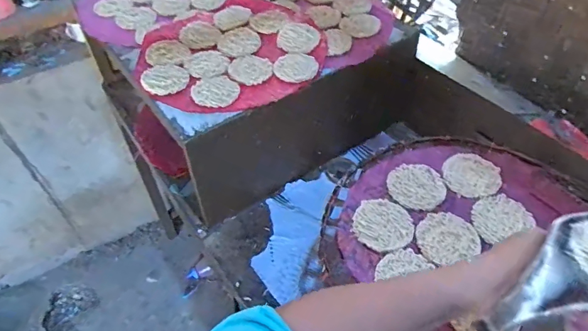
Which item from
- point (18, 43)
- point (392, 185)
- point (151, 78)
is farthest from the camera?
point (18, 43)

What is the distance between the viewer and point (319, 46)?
80.6 cm

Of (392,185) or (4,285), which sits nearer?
(392,185)

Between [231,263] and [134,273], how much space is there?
2.975 ft

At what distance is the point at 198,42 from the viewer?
825mm

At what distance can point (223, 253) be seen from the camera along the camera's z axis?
81.0 cm

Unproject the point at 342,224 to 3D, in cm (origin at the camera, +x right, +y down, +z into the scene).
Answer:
(6.6, 8.0, 58.1)

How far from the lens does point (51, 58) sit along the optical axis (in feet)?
3.838

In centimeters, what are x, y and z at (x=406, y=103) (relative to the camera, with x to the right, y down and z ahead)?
(24.3, -13.4, 92.1)

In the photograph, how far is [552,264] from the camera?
0.295 m

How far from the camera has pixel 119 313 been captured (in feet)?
4.960

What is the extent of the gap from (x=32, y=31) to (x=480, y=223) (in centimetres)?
117.8

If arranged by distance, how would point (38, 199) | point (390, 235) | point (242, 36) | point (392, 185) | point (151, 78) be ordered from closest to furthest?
point (390, 235), point (392, 185), point (151, 78), point (242, 36), point (38, 199)

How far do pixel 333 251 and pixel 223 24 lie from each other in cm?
53.7

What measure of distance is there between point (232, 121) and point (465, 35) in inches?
25.97

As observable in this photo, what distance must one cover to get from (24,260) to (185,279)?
554mm

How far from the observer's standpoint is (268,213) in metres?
0.848

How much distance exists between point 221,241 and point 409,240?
39.0 cm

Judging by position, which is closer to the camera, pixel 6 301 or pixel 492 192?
pixel 492 192

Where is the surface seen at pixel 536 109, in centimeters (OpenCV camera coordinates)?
(52.3, -12.1, 91.8)

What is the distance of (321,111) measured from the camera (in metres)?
0.823

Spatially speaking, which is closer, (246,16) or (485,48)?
(246,16)

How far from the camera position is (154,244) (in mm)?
1676
